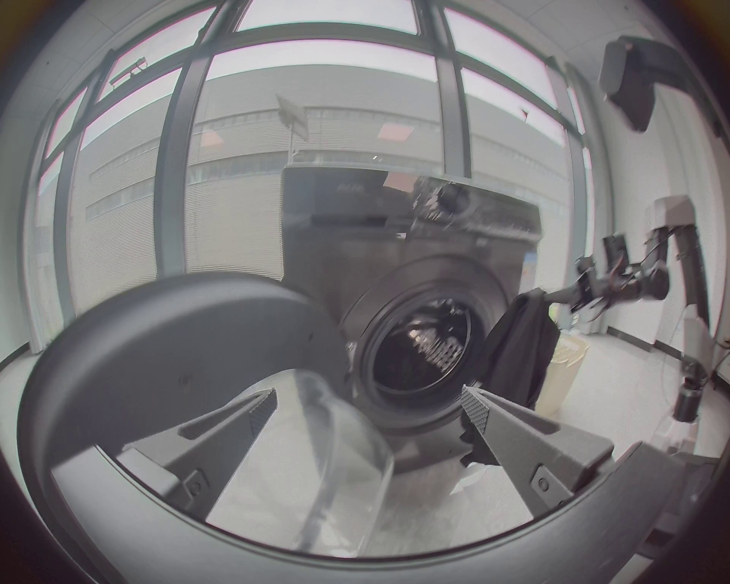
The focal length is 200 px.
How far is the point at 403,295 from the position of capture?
1.177 ft

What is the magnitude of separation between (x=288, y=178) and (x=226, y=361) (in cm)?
27.1

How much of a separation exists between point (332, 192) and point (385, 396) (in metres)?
0.44

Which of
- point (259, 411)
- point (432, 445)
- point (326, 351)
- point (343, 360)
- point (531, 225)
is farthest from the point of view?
point (432, 445)

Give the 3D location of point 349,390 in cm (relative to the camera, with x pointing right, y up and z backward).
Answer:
(-2.6, -17.0, -32.1)

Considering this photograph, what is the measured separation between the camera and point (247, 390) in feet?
0.39

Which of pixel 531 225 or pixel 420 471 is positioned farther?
pixel 420 471

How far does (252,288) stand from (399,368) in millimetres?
505

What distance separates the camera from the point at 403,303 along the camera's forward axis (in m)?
0.36

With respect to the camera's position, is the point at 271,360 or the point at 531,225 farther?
the point at 531,225

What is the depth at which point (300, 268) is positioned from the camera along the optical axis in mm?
304

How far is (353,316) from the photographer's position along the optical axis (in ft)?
1.14

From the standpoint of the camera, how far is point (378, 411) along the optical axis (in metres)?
0.41

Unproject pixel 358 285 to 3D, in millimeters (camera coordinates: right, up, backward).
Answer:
(-9, 12, -329)

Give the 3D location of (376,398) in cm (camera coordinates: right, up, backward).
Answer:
(2.6, -23.6, -40.5)

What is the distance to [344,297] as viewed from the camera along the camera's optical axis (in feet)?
1.09

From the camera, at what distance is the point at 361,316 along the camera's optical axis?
1.158ft

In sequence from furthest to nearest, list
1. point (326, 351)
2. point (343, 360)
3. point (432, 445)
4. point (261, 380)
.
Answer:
point (432, 445)
point (343, 360)
point (326, 351)
point (261, 380)

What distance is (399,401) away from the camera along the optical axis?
46.0cm

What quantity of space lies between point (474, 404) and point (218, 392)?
5.66 inches

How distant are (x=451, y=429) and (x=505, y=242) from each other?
1.725ft

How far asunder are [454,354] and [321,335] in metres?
0.45

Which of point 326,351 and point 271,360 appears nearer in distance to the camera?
point 271,360
